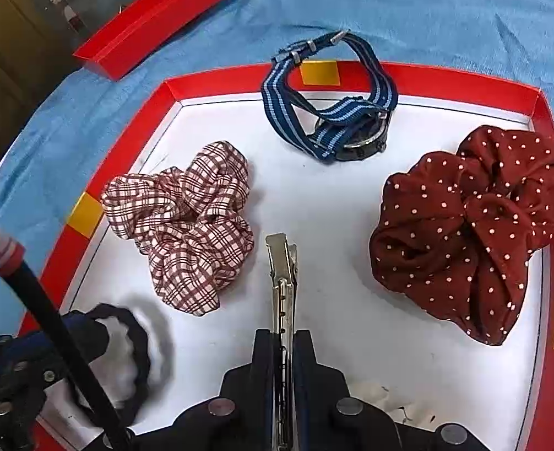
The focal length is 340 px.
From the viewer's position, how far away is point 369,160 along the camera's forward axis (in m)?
0.169

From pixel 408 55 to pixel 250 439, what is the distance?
0.825 feet

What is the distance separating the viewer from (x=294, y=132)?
6.02 inches

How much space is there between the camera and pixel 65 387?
0.154 meters

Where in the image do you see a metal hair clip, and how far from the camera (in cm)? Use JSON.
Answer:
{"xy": [283, 289], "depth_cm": 12.3}

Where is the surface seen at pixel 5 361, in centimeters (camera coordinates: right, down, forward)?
(-10.7, 5.1, 9.3)

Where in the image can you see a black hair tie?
[140,356]

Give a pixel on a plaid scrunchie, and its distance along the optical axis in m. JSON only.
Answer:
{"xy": [189, 224], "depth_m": 0.144}

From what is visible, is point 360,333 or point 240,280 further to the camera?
point 240,280

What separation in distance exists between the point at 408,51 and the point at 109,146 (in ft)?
0.852

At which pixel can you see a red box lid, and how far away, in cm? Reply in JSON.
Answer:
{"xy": [168, 15], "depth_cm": 32.7}

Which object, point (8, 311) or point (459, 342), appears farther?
point (8, 311)

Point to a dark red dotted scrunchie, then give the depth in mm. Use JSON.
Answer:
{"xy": [471, 224], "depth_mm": 106}

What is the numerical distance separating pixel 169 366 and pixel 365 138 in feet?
0.487

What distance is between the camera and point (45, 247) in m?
0.232

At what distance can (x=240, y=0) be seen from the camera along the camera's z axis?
362mm

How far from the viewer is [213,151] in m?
0.155

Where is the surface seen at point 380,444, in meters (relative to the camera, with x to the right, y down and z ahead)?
(0.022, 0.045, 0.058)

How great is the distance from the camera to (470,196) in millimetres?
114

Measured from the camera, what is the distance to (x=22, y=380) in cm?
8.7

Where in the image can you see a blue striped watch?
(332, 103)

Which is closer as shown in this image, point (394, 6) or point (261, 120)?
point (261, 120)

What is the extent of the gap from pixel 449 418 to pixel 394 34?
264 millimetres
